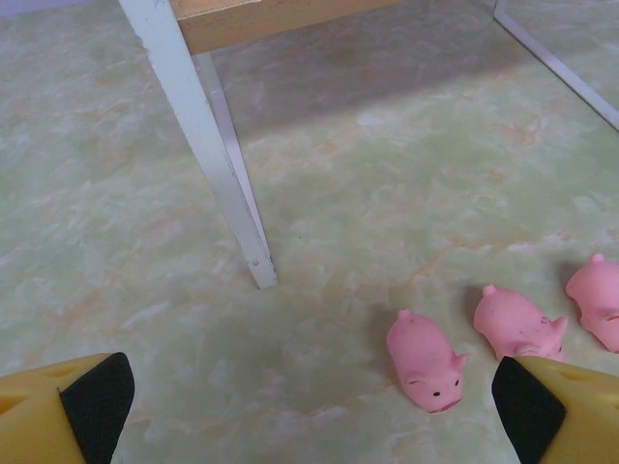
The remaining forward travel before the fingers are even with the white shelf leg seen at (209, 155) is 6.7 cm.
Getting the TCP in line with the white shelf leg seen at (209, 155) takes 4.0 cm left and 2.9 cm up.
